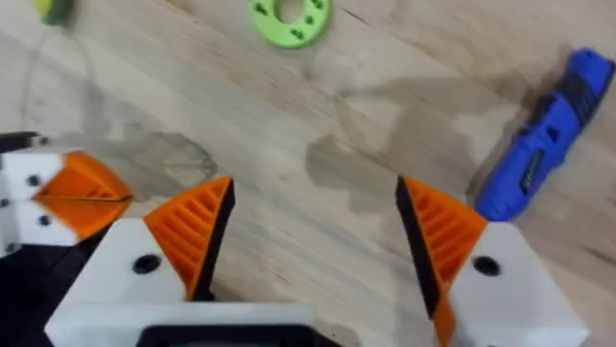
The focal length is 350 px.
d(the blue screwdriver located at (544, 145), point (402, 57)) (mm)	176
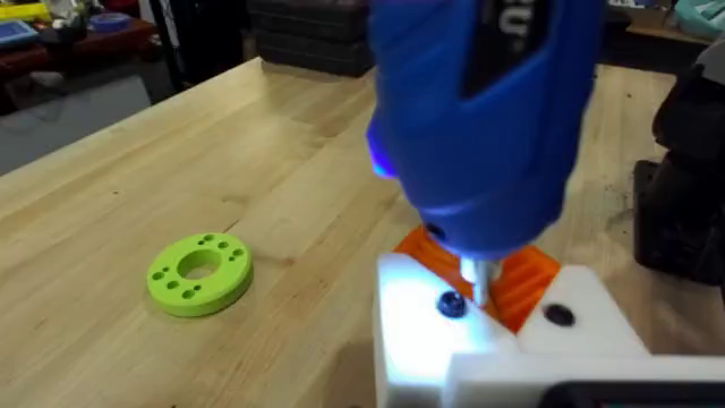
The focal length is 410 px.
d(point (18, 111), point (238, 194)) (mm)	1236
